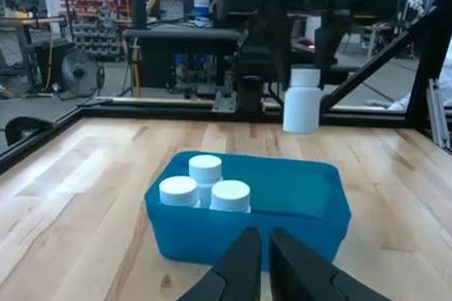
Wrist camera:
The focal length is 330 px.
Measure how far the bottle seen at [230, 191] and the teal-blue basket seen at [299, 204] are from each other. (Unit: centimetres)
13.5
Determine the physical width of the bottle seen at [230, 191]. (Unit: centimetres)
3.5
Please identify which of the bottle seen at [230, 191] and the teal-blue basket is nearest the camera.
bottle
